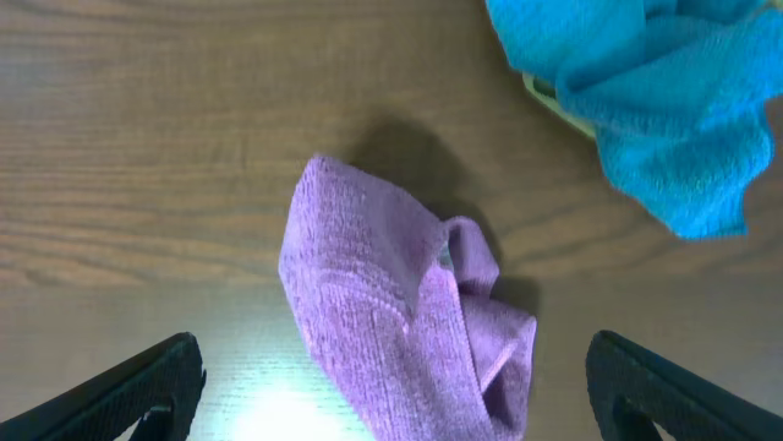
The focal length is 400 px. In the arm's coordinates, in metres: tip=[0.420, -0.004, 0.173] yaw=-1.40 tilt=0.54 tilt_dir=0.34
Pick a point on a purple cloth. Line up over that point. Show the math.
Purple cloth: at (420, 347)
Spot straight below the gripper: (406, 318)
Offset right in the picture ≈ 0.004 m
Offset up in the picture ≈ -0.024 m
Picture right, in the arm's axes = (cos(yaw), sin(yaw)) = (cos(-1.40), sin(-1.40)) = (0.170, -0.985)
Picture up, in the arm's axes = (-sin(yaw), cos(yaw)) = (0.985, 0.170)
Move = offset right × picture right + offset up × picture up = 0.004 × (0.170, -0.985) + (-0.024) × (0.985, 0.170) = (-0.023, -0.008) m
Goal = tip + move = (0.420, -0.004) + (-0.023, -0.008) = (0.397, -0.012) m
Length of the move = √((-0.023)² + (-0.008)²) = 0.024 m
Lined up before the move (within 0.02 m)? 0.024 ≥ 0.02, so no
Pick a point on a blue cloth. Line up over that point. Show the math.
Blue cloth: at (662, 67)
Spot straight below the gripper: (406, 318)
Offset right in the picture ≈ 0.125 m
Offset up in the picture ≈ 0.119 m
Picture right, in the arm's axes = (cos(yaw), sin(yaw)) = (cos(-1.40), sin(-1.40)) = (0.170, -0.985)
Picture up, in the arm's axes = (-sin(yaw), cos(yaw)) = (0.985, 0.170)
Move = offset right × picture right + offset up × picture up = 0.125 × (0.170, -0.985) + 0.119 × (0.985, 0.170) = (0.138, -0.103) m
Goal = tip + move = (0.420, -0.004) + (0.138, -0.103) = (0.558, -0.107) m
Length of the move = √(0.138² + (-0.103)²) = 0.172 m
Lined up before the move (within 0.02 m)? 0.172 ≥ 0.02, so no
